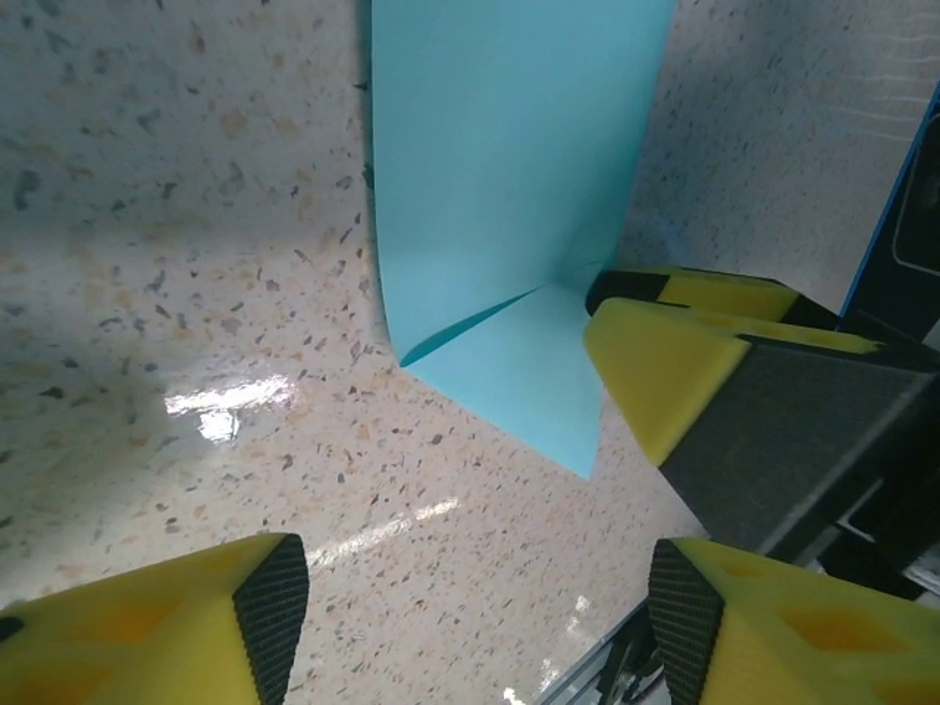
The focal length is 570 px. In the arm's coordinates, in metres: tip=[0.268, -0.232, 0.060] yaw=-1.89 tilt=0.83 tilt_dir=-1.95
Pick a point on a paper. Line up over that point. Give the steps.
Paper: at (510, 106)
Where the gripper would land: (309, 435)
Gap right in the picture ≈ 0.060 m
Gap up in the picture ≈ 0.060 m
Picture right, in the arm's axes = (cos(yaw), sin(yaw)) = (cos(-1.89), sin(-1.89)) = (-0.314, -0.949)
Picture up, in the arm's axes = (-sin(yaw), cos(yaw)) = (0.949, -0.314)
Move = gap right × picture right + gap up × picture up = 0.060 × (-0.314, -0.949) + 0.060 × (0.949, -0.314) = (0.038, -0.076) m
New position = tip + move = (0.268, -0.232) + (0.038, -0.076) = (0.306, -0.308) m
Length of the move = √(0.038² + (-0.076)²) = 0.085 m
Already lined up (within 0.02 m)? 0.085 ≥ 0.02, so no
